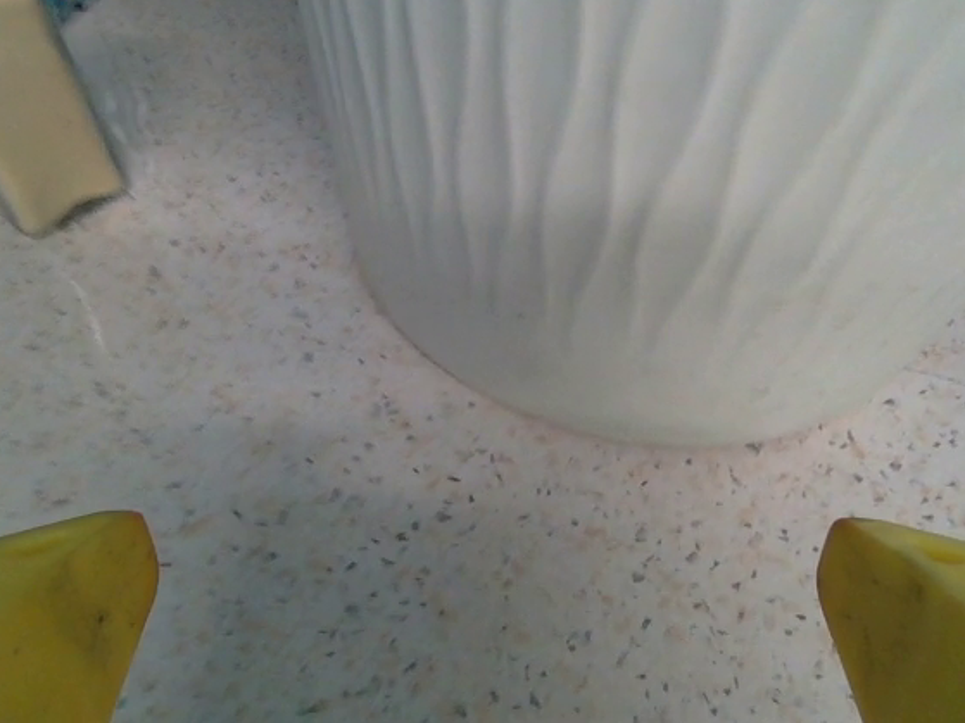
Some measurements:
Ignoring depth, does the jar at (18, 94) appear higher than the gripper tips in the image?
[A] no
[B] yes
B
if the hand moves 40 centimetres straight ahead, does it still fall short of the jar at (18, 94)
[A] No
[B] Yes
A
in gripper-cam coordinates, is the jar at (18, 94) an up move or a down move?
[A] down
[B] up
B
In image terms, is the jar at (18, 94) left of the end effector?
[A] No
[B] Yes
B
